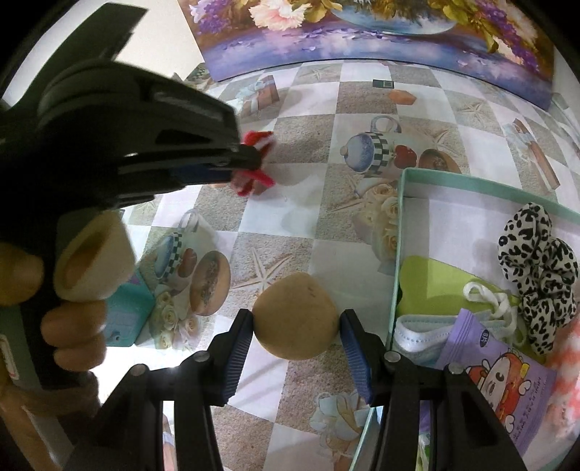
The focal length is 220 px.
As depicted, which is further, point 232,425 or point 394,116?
point 394,116

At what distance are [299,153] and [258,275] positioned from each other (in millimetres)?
109

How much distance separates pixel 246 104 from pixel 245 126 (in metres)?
0.053

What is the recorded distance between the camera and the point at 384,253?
135 millimetres

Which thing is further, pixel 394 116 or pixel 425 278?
pixel 394 116

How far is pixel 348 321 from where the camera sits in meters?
0.103

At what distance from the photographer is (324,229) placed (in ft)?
0.499

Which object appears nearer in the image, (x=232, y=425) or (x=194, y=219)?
(x=232, y=425)

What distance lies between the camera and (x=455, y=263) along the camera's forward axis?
0.115 m

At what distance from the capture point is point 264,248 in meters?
0.161

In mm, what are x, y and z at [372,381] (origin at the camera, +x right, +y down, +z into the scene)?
(28, 44, 66)

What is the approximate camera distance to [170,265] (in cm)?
18.5

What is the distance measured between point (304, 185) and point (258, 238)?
54 mm

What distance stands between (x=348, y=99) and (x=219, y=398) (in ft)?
0.846

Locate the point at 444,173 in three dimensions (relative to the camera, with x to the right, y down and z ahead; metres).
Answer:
(0.091, -0.050, 0.105)

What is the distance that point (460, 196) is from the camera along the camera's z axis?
0.114 meters

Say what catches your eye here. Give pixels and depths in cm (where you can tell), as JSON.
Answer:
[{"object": "scrunchie", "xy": [537, 268]}, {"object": "box", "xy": [447, 226], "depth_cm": 12.2}, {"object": "tan sponge", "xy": [295, 321], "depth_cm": 11.3}]

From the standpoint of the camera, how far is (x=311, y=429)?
0.370ft
